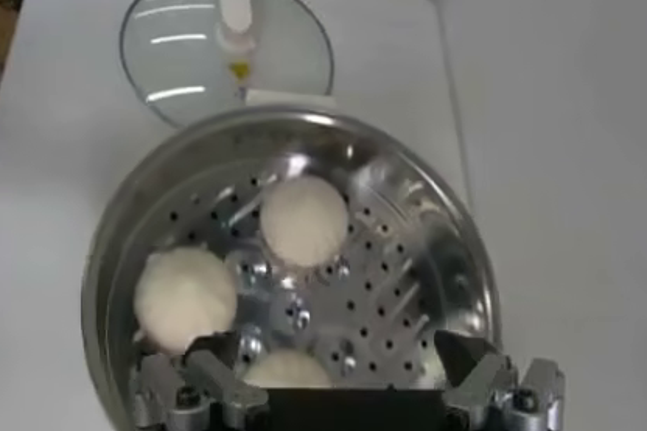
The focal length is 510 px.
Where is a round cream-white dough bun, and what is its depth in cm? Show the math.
Position in the image: (187, 291)
Endpoints: (138, 319), (230, 272)
Size in the image = sqrt((230 - 138)**2 + (319 - 272)**2) = 103 px
True size ~ 7.3 cm
Distance from the camera = focal length * true size / size in the image = 510 * 7.3 / 103 = 36.1 cm
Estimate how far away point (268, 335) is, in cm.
41.0
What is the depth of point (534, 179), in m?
0.58
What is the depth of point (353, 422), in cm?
15.1
